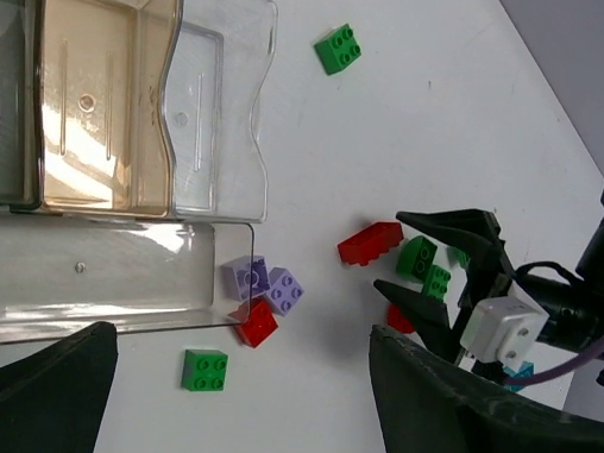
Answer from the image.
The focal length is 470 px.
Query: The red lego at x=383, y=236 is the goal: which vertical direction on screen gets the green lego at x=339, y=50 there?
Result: Down
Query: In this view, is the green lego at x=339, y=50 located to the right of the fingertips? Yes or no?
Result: Yes
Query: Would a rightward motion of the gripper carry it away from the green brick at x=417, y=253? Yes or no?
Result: No
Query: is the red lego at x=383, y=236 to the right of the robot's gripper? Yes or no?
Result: Yes
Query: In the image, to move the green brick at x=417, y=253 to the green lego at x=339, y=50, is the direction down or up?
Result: Up
